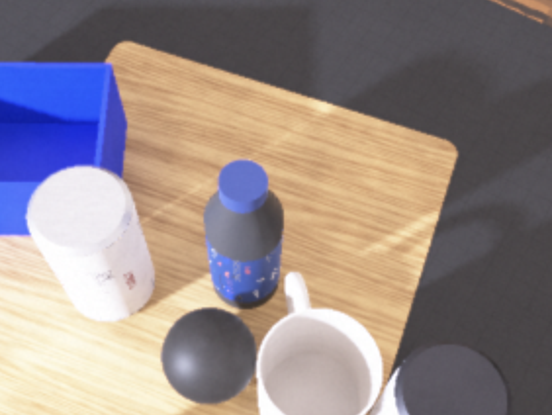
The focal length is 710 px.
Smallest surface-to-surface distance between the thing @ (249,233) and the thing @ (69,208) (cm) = 4.4
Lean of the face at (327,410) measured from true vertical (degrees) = 90
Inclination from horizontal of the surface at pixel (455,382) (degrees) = 0
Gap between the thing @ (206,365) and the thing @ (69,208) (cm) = 3.8
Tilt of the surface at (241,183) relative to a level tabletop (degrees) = 0
